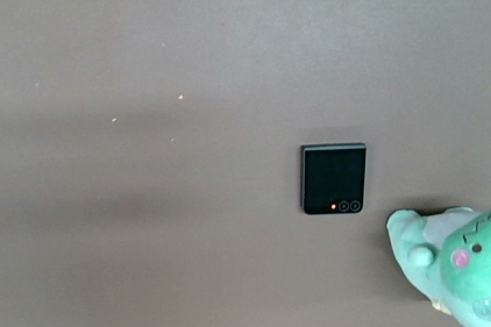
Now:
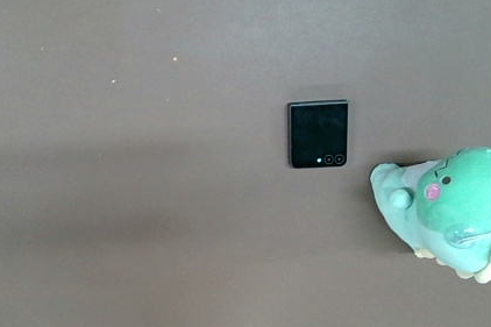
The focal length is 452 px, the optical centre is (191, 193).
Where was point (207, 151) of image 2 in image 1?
[214, 194]
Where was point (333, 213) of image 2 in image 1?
[346, 260]
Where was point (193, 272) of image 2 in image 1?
[197, 318]
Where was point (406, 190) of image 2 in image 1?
[429, 247]
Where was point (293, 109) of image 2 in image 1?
[308, 154]
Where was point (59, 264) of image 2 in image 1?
[55, 308]
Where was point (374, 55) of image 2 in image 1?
[394, 96]
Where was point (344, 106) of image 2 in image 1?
[362, 151]
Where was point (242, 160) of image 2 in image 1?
[251, 203]
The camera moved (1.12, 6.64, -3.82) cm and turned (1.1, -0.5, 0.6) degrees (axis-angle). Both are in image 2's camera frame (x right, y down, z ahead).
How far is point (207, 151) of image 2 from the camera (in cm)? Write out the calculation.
Same point in image 1: (214, 194)
Lens distortion: small
Corrected for the turn = (214, 194) rotated by (-1.1, 0.5, -0.6) degrees = (218, 202)
Disparity in y = 202 - 151 = 51 px
Pixels from centre = 202 - 193 = 9 px
Depth = (focal length * move down - pixels from centre * move ahead) / disparity = (452 * 6.64 - 9 * (-3.82)) / 51 = (3001.28 - (-34.38)) / 51 = 3035.66 / 51 = 59.5 cm
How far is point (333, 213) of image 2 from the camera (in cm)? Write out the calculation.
Same point in image 1: (346, 260)
Lens distortion: small
Corrected for the turn = (346, 260) rotated by (-1.1, 0.5, -0.6) degrees = (352, 267)
Disparity in y = 267 - 213 = 54 px
Pixels from centre = 267 - 193 = 74 px
Depth = (focal length * move down - pixels from centre * move ahead) / disparity = (452 * 6.64 - 74 * (-3.82)) / 54 = (3001.28 - (-282.68)) / 54 = 3283.96 / 54 = 60.8 cm
